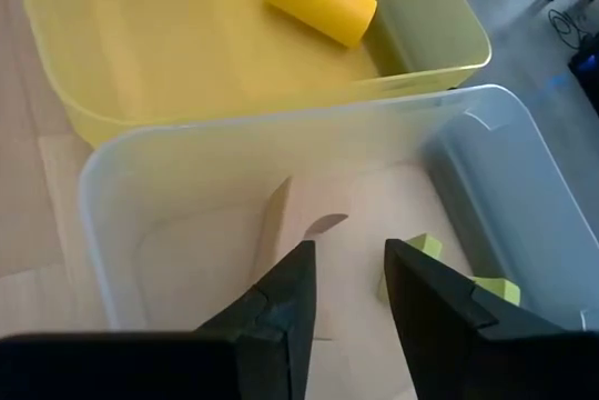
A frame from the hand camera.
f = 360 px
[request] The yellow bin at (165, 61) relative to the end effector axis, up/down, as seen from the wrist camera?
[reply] 2.3 inches up
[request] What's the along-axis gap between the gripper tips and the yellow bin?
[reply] 3.8 inches
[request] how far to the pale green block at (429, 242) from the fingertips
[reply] 3.0 inches
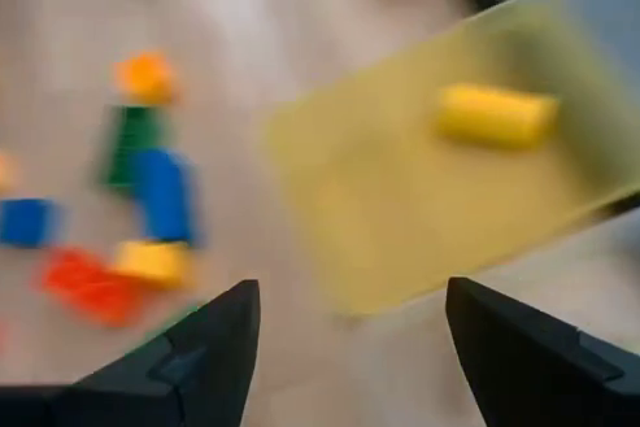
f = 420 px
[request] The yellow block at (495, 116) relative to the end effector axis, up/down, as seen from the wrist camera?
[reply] 1.3 inches up
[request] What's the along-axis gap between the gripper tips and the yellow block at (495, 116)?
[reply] 6.9 inches
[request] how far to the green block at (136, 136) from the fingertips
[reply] 9.9 inches
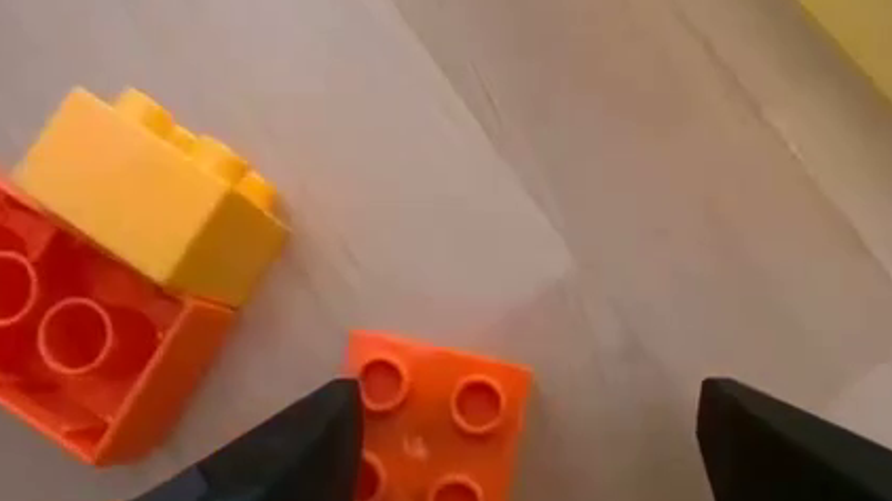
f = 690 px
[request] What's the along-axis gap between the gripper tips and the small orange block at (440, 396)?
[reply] 0.5 inches
